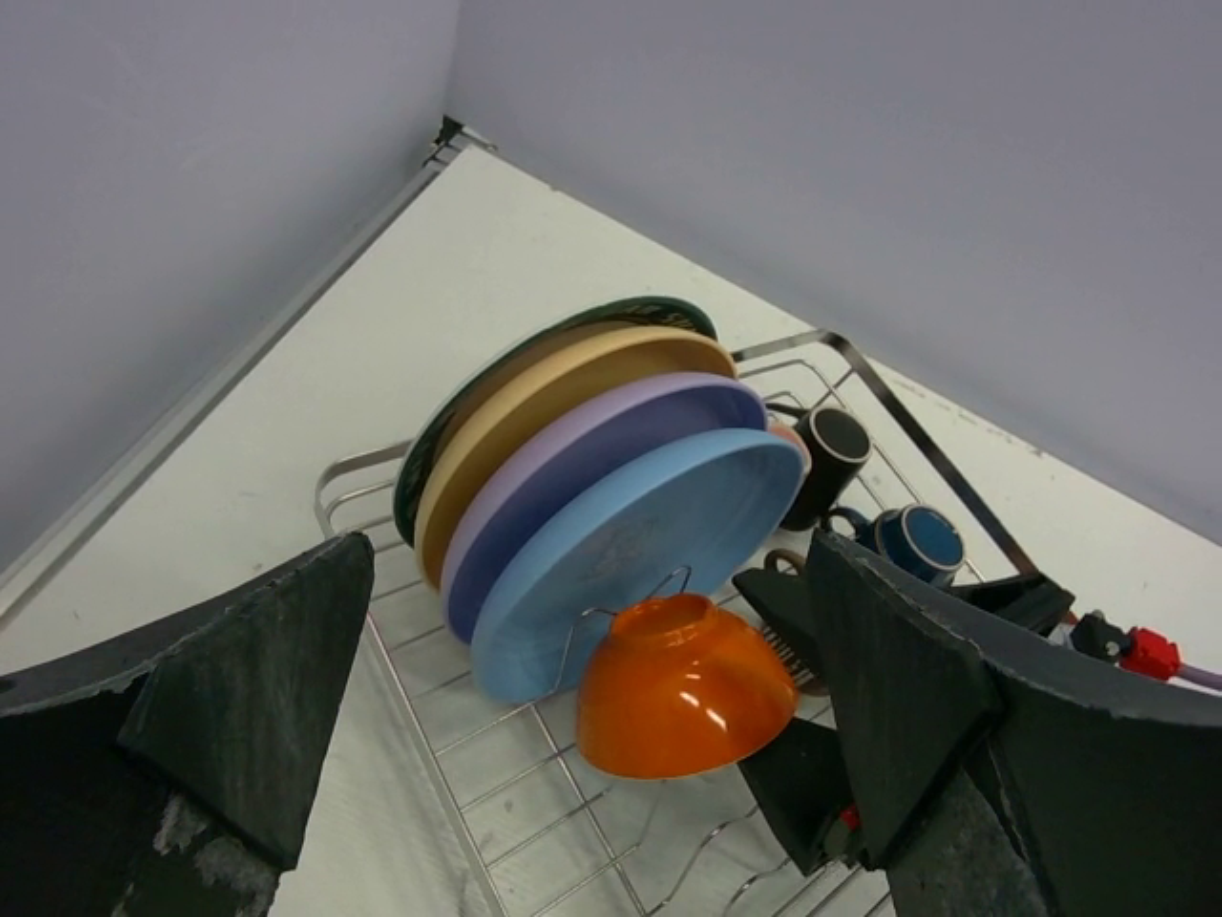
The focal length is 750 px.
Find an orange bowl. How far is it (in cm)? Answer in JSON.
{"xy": [684, 684], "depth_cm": 34.7}
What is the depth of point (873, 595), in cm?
11.2
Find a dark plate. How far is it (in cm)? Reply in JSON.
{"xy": [430, 440], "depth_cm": 32.7}
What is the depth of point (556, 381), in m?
0.312
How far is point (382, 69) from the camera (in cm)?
56.9
